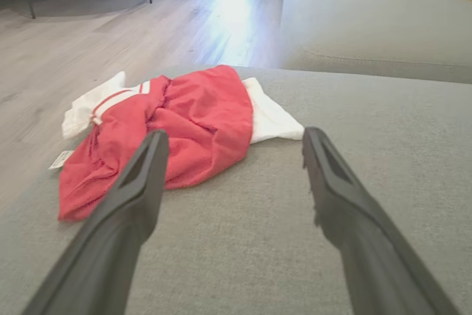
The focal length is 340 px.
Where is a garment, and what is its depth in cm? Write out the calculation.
Location: (194, 106)
Opposite edges: (72, 155), (251, 100)
Size in the image = sqrt((251 - 72)^2 + (155 - 100)^2) = 187 px
Physical size: about 19.6 cm
Depth = focal length * physical size / size in the image = 340 * 19.6 / 187 = 35.6 cm
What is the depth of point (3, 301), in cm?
22.5
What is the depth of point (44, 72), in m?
1.38
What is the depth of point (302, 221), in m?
0.26
